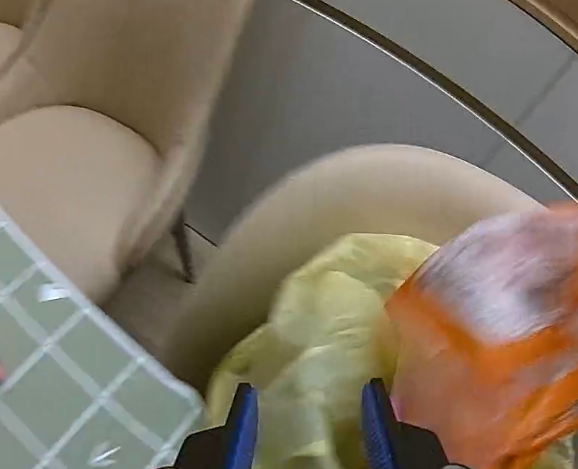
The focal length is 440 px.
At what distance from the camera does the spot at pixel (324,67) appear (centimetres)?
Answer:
That's 78.3 centimetres.
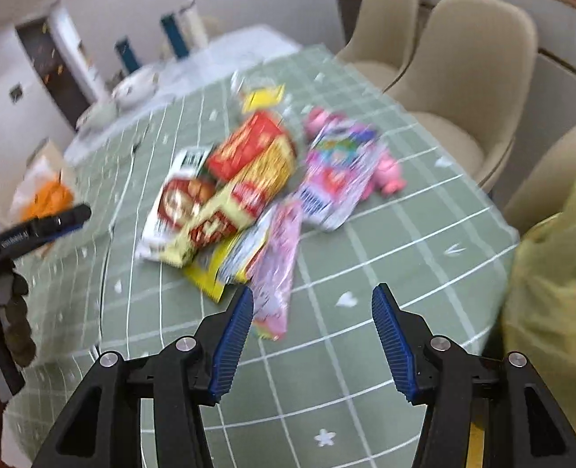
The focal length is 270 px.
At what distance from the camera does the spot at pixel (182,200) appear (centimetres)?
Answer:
That's 25.7 centimetres.
